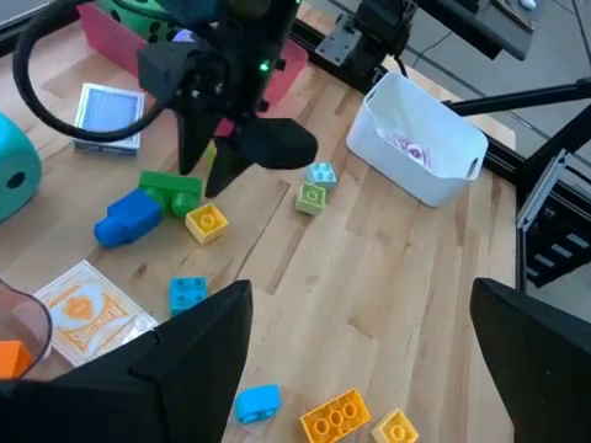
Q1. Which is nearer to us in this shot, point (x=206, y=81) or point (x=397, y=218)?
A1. point (x=206, y=81)

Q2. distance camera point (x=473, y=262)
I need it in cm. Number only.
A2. 56.2

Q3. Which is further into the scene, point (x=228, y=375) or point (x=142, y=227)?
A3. point (x=142, y=227)

